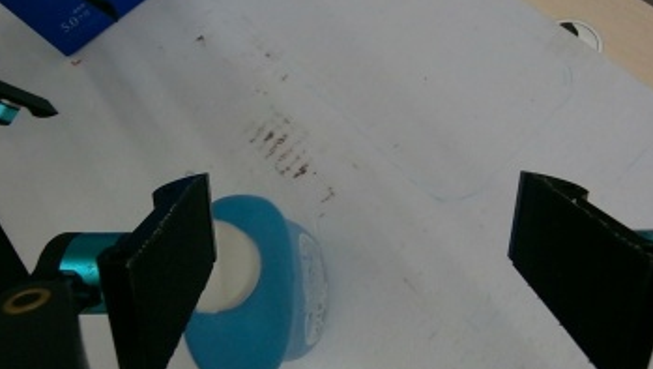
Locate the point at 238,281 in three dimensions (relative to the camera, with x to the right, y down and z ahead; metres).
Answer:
(-0.034, 0.037, 0.157)

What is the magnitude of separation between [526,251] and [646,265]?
1.35 inches

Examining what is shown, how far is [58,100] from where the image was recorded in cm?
40.7

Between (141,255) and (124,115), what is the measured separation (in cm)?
37.6

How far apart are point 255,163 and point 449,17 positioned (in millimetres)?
233

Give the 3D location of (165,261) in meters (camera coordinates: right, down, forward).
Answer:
(-0.030, 0.014, 0.076)

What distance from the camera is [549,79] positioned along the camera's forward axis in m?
0.360

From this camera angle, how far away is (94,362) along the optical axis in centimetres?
33.2

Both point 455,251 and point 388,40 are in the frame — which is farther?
point 388,40

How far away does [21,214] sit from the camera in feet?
1.234

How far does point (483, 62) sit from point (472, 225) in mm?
152

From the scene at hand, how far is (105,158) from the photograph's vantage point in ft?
1.256

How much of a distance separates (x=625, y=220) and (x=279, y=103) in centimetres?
30.3

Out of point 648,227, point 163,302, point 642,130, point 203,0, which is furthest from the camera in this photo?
point 203,0

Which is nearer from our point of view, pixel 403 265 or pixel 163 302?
pixel 163 302

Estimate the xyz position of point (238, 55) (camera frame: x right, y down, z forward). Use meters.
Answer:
(-0.088, -0.129, 0.399)

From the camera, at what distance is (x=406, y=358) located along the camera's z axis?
311mm

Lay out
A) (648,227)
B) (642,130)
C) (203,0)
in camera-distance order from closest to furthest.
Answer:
1. (648,227)
2. (642,130)
3. (203,0)

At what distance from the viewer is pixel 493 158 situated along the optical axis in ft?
1.134

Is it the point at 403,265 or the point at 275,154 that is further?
the point at 275,154

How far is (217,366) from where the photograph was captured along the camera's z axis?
18.0cm

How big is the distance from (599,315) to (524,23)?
375 millimetres

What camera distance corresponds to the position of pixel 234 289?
0.157 meters
